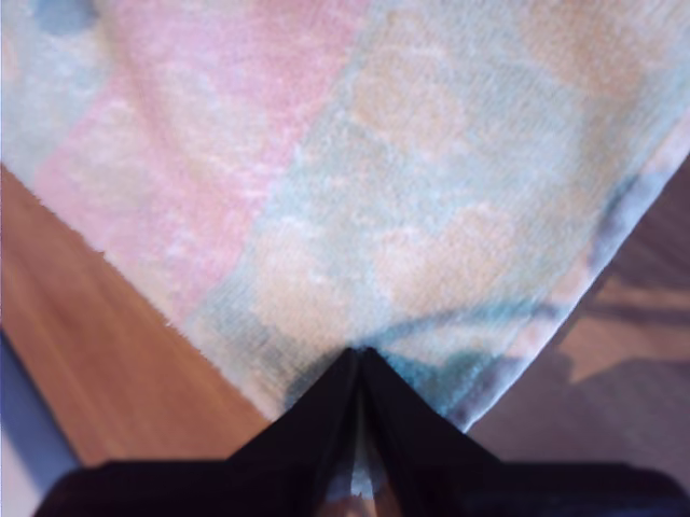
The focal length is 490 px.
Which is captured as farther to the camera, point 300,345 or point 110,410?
point 110,410

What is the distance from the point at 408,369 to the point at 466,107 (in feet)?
0.220

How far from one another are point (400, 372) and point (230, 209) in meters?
0.071

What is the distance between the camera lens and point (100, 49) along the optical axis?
0.543ft

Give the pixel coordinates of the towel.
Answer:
(411, 195)

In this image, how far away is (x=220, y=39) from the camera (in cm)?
14.4

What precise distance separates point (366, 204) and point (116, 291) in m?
0.103

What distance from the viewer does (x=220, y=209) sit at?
15.1 cm

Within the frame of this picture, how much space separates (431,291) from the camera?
12.4 centimetres

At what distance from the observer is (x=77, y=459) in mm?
186

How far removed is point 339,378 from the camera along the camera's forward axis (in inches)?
4.31

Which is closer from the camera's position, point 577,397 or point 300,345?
point 577,397

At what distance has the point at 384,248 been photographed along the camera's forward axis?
129 millimetres

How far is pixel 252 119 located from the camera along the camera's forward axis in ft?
0.470

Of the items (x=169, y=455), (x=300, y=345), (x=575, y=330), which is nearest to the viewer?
(x=575, y=330)

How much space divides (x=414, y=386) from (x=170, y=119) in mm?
110

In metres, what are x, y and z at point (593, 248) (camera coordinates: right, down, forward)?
(0.055, -0.003, 0.111)

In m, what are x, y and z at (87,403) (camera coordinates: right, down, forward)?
(-0.098, 0.053, 0.182)
